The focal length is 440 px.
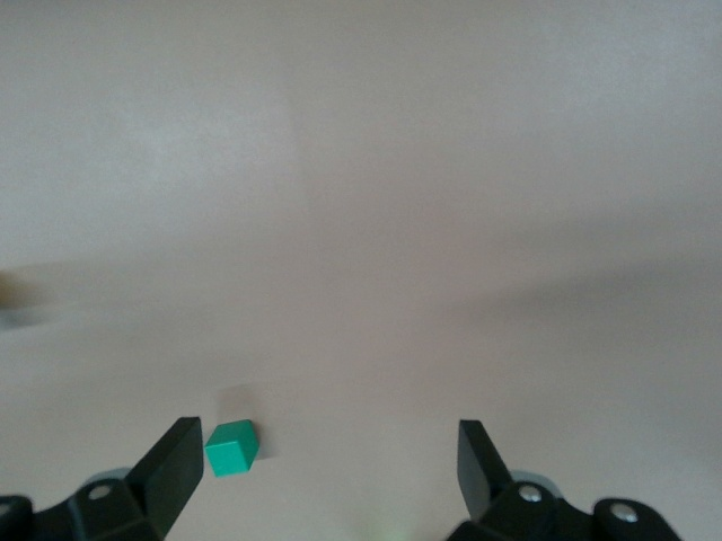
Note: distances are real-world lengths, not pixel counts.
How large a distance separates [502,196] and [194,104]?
0.377 m

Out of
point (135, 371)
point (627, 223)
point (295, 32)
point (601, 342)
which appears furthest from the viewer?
point (135, 371)

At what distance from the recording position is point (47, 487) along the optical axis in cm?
65.3

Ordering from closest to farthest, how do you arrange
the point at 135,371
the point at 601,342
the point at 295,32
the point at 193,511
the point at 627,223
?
the point at 295,32
the point at 627,223
the point at 601,342
the point at 135,371
the point at 193,511

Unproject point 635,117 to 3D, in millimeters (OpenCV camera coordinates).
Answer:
(307, -175, 489)

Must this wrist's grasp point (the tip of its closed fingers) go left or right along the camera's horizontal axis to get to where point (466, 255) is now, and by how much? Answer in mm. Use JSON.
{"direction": "right", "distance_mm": 137}

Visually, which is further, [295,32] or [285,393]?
[285,393]

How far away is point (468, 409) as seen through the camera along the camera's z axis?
0.591 metres

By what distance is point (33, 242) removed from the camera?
55.6 cm

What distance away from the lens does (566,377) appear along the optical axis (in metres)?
0.572

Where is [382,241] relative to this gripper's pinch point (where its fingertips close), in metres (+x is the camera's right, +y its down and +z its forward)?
(0.034, -0.097, 0.373)

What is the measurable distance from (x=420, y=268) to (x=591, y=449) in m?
0.353

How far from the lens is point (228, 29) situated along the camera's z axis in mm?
484

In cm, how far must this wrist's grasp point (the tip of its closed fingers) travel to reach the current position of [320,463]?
50.9

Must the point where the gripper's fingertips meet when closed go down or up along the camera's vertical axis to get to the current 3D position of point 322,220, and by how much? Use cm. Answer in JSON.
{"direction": "up", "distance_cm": 12.3}

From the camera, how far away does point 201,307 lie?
1.867 ft

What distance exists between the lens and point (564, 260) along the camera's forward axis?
1.751 ft

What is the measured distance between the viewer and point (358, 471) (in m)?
0.624

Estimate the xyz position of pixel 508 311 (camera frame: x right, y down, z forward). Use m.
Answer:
(0.183, 0.050, 0.553)

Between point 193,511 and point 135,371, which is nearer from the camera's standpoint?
point 135,371

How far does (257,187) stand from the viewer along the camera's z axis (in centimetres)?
52.7

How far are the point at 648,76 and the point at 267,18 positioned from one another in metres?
0.425

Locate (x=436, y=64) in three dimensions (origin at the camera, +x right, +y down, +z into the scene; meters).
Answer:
(0.080, -0.232, 0.484)

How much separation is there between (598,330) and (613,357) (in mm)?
44

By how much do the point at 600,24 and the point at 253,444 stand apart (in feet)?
2.180

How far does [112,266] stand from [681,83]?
711mm

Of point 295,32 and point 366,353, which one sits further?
point 366,353
